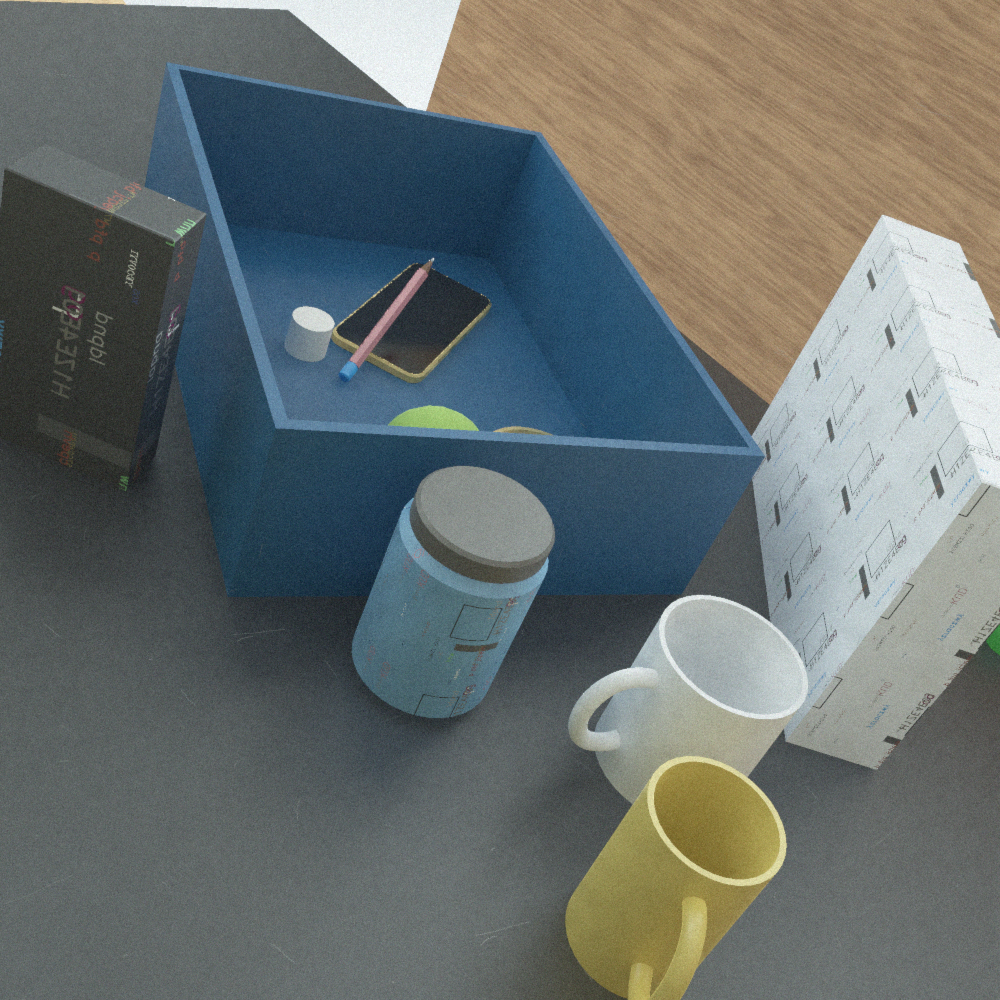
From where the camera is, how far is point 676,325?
4.656ft

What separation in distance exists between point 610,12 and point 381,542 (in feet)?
3.015

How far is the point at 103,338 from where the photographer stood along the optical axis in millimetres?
648

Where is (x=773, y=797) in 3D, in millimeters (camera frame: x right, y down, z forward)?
(155, 168, 696)

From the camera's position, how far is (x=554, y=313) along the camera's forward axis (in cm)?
95.5

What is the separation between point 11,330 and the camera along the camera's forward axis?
2.161ft

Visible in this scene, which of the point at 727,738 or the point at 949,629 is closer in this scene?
the point at 727,738

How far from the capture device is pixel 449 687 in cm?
63.3

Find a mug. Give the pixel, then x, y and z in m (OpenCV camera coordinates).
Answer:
(666,888), at (0.071, 0.165, 0.522)

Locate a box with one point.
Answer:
(885, 494)

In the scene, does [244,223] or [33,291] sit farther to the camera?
[244,223]

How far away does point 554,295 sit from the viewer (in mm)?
956

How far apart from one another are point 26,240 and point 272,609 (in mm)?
229

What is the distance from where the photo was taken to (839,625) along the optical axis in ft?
2.337

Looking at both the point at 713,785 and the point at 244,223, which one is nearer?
the point at 713,785

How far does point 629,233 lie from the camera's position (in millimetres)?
1434

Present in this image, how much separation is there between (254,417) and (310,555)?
0.084 metres

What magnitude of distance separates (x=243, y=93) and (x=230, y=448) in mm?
343

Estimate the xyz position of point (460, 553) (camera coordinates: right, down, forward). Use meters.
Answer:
(-0.019, 0.025, 0.581)
